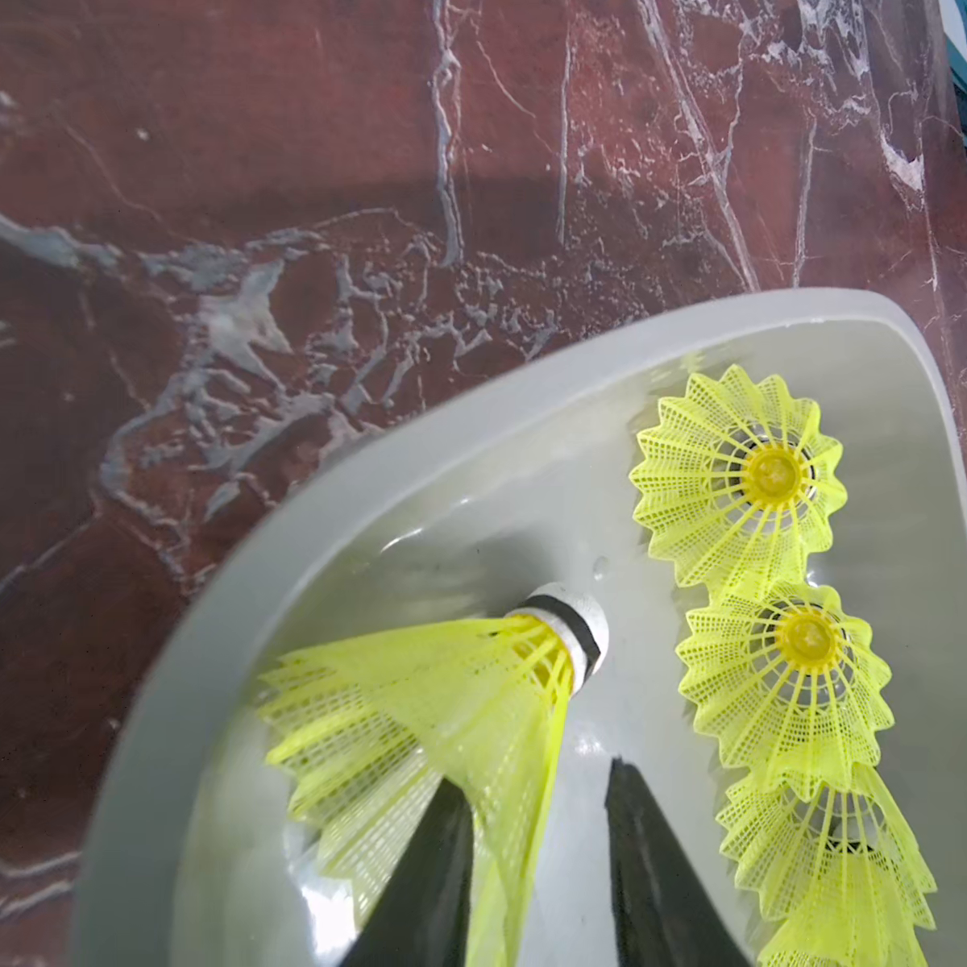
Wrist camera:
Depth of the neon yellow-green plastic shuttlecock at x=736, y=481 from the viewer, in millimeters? 175mm.
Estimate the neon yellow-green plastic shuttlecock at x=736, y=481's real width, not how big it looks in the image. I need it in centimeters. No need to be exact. 6cm.
